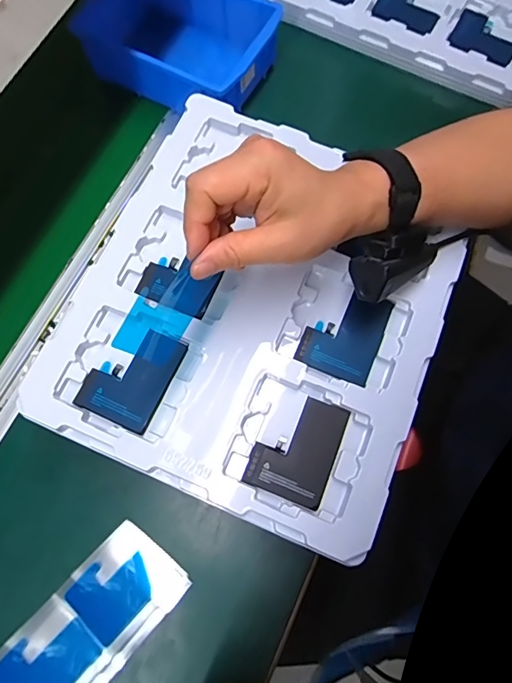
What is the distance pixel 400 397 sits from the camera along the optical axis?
1.105 ft

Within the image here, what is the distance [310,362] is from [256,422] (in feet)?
0.204

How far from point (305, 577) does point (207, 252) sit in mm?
296

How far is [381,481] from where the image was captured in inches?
12.53

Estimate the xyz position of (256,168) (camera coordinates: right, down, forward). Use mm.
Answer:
(0, -95, 246)

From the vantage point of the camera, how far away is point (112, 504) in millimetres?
394

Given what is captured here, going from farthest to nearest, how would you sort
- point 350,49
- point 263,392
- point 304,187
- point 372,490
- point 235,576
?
point 350,49
point 235,576
point 263,392
point 372,490
point 304,187

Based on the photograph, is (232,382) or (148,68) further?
(148,68)

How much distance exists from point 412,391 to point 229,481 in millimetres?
151

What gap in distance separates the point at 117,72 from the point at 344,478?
1.571 feet

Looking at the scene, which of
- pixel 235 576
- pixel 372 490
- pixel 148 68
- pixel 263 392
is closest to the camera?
pixel 372 490

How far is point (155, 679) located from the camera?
35.1 cm

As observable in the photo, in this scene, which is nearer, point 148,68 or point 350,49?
point 148,68

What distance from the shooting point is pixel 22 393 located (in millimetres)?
336

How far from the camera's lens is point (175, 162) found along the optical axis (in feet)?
1.300

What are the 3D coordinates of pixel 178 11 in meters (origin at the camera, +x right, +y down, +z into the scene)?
(-0.093, -0.393, 0.536)

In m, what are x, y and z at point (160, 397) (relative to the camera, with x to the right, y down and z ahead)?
(-0.073, 0.043, 0.344)

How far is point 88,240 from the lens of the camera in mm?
472

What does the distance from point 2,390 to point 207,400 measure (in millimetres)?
226

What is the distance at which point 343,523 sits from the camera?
31.2 centimetres

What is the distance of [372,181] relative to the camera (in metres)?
0.290

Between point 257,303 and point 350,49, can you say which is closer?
point 257,303

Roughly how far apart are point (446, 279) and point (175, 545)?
1.047 ft
